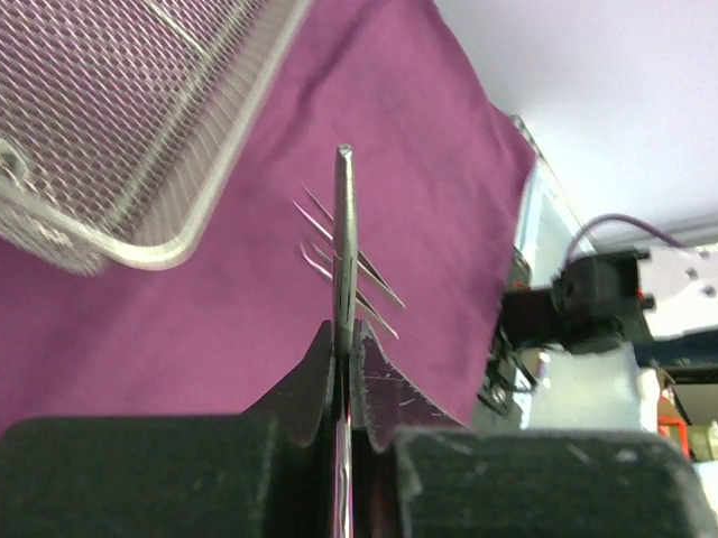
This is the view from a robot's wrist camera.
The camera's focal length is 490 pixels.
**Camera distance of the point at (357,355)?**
About 0.112 metres

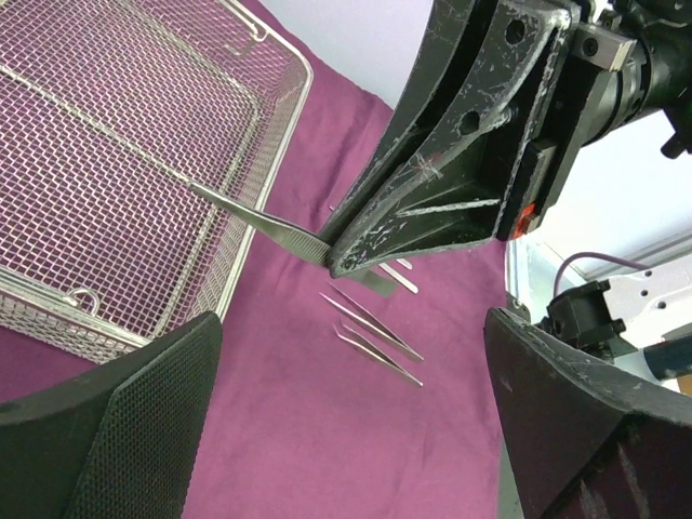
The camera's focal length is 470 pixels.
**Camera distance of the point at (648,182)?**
About 0.722 metres

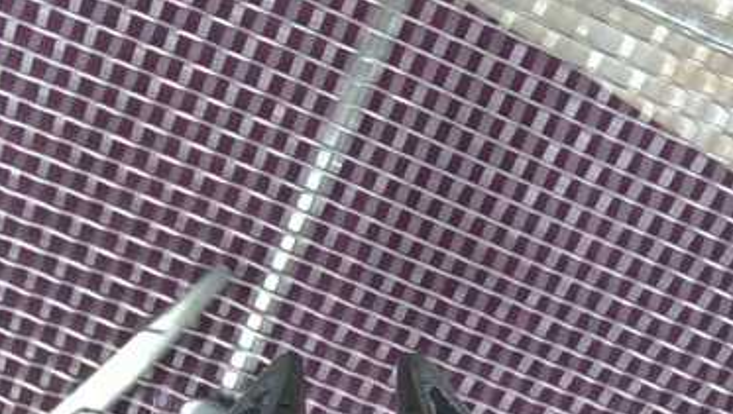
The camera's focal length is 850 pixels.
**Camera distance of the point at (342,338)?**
About 0.188 metres

